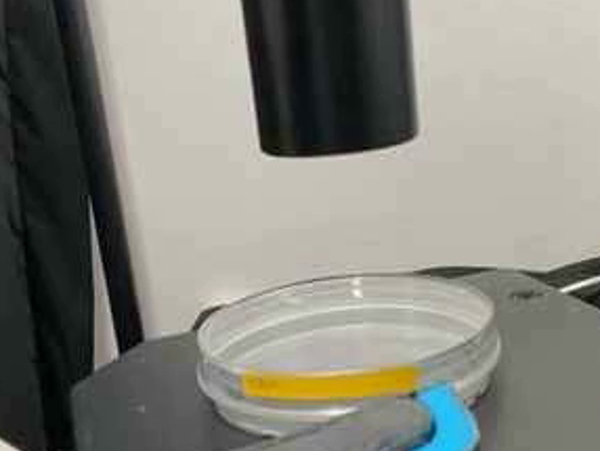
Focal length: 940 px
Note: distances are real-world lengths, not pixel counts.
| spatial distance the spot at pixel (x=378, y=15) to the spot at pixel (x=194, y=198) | 79.2 centimetres |
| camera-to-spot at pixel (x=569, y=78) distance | 99.7 centimetres |
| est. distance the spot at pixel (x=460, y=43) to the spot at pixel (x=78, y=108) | 39.5 centimetres |
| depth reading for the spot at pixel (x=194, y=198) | 101.9 centimetres |
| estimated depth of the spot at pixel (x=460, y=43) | 98.9 centimetres |
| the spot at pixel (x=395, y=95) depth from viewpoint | 24.5 centimetres |
